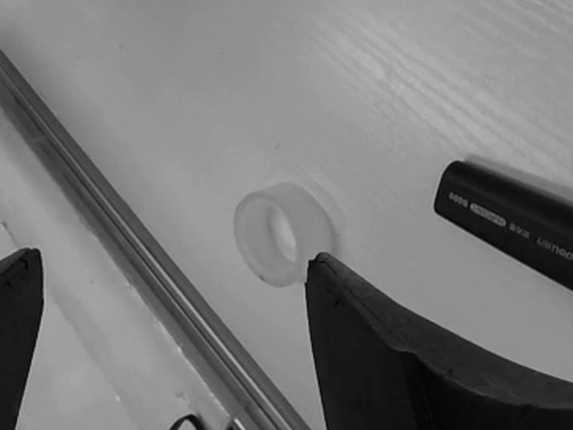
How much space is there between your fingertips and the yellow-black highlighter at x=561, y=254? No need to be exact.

14 cm

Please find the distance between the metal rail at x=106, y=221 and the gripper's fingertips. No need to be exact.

35 cm

